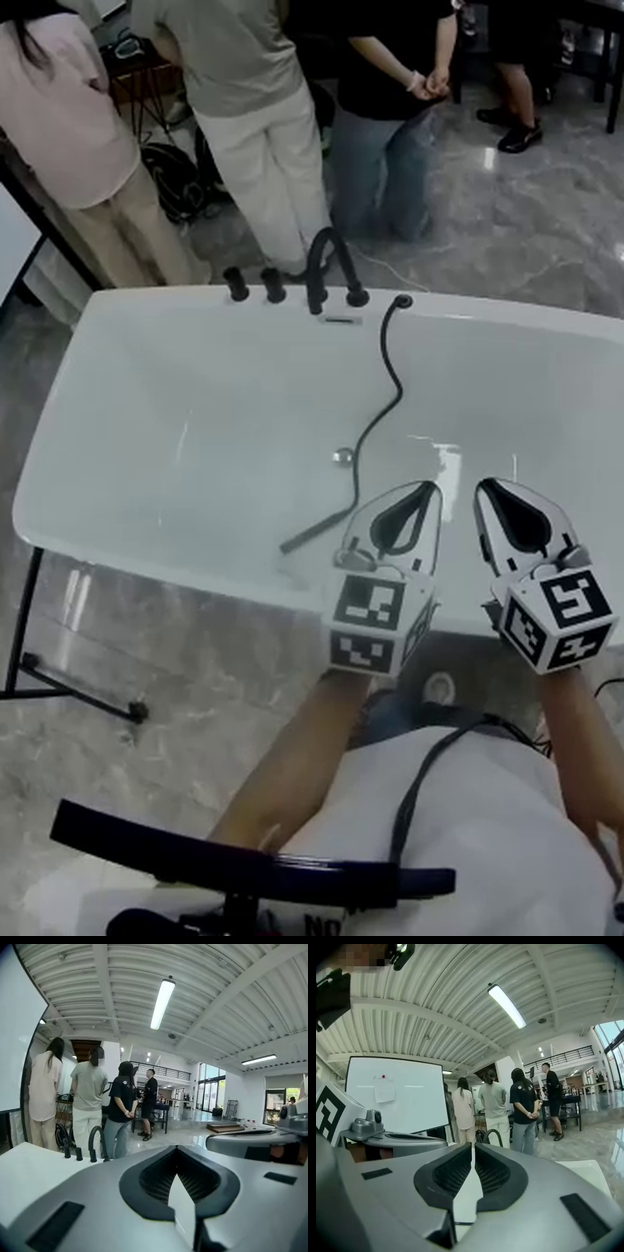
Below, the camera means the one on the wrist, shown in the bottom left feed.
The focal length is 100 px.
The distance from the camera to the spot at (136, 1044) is 2883 mm.
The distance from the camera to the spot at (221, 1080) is 4282 mm.
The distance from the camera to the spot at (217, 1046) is 2378 mm.
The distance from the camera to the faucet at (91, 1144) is 412 mm.
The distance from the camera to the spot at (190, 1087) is 5050 mm.
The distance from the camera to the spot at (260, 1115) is 2500 mm.
